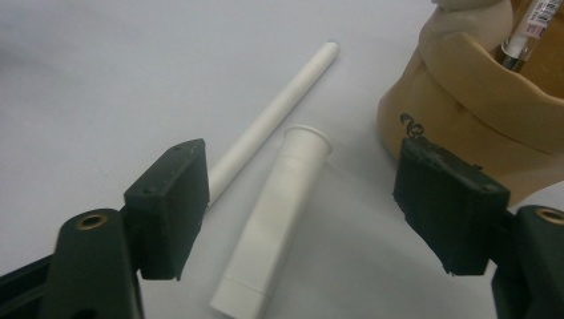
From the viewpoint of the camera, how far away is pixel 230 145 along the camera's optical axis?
169mm

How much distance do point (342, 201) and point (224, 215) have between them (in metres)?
0.061

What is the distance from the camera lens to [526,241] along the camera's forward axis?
0.059 m

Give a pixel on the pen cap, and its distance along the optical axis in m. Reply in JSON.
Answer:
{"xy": [273, 226], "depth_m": 0.122}

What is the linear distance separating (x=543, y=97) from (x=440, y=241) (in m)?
0.049

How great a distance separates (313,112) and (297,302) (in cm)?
10.6

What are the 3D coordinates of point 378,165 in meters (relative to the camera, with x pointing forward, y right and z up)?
(0.157, 0.053, -0.003)

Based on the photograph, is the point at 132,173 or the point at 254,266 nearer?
the point at 254,266

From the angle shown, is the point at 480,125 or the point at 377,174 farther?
the point at 377,174

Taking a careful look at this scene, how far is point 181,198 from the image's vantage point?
0.259 feet

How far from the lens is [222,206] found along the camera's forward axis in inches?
5.89

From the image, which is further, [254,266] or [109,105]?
[109,105]

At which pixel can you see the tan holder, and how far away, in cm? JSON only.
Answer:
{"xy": [466, 113], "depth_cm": 10.1}

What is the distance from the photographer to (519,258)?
61mm

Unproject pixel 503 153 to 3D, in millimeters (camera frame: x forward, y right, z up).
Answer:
(99, 76, 2)

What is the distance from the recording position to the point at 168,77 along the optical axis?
200mm

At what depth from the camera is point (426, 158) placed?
84 mm

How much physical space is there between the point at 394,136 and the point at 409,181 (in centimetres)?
5.6

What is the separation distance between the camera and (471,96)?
0.312 ft
